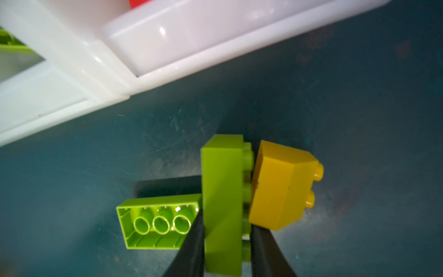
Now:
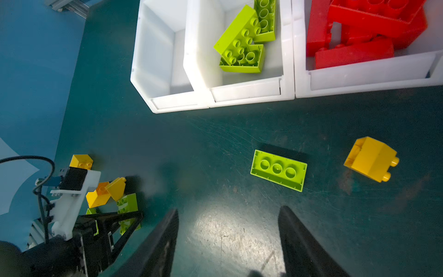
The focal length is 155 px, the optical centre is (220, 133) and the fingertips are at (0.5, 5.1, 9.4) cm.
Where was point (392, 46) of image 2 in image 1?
out of view
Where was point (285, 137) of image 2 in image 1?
[159, 160]
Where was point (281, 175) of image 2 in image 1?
[170, 232]
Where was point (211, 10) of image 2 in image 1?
out of view
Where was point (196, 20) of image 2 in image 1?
out of view
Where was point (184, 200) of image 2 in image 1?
out of view
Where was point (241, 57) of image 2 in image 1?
out of view
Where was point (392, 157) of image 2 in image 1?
[313, 168]
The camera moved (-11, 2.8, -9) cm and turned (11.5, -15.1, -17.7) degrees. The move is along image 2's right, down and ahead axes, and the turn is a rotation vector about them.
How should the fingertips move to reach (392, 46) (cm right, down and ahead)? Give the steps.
Same point in image 1: out of view, so can't triangulate
Depth ~ 14.7 cm
Right of the camera ~ 16.3 cm
Down from the camera ~ -7.7 cm
Offset = (right, down, depth) - fingertips = (16.3, -7.7, 14.7) - (0.5, 5.1, 9.4) = (15.8, -12.8, 5.3) cm
If I closed now, would that point be between the fingertips? no
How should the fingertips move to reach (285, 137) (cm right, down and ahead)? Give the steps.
Same point in image 1: (159, 160)
Lens distortion: small
Without the rotation = (159, 160) rotated by (-11.5, 15.1, 17.7) degrees = (191, 176)
Shift in x = 191 - 285 = -94 px
Pixels from centre = 191 - 220 = -29 px
Depth = (focal length * move right - pixels from centre * move ahead) / shift = (155 * (-11) - (-29) * (-9)) / (-94) = (-1705 - 261) / (-94) = -1966 / (-94) = 20.9 cm
Right of the camera = (x - centre x) * depth / focal length = (285 - 220) * 20.9 / 155 = 8.8 cm
Down from the camera = (y - centre y) * depth / focal length = (137 - 133) * 20.9 / 155 = 0.5 cm
Offset = (right, down, depth) - fingertips = (8.8, 0.5, 20.9) - (0.5, 5.1, 9.4) = (8.3, -4.6, 11.5) cm
If I closed now, would that point be between the fingertips? no
